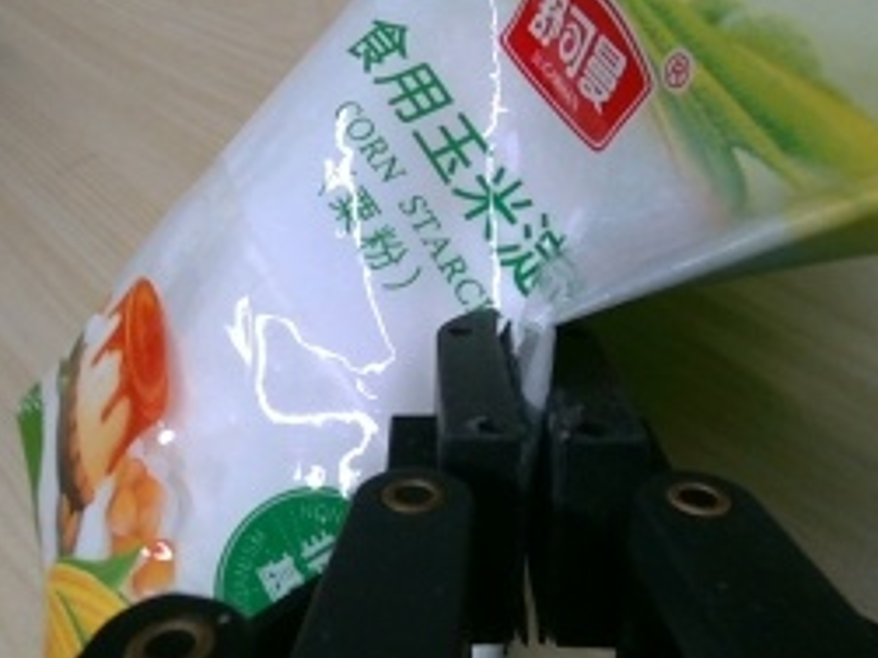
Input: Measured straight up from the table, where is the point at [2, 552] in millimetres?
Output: 0 millimetres
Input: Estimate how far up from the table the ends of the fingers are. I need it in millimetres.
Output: 47 millimetres
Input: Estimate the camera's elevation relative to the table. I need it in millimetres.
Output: 151 millimetres
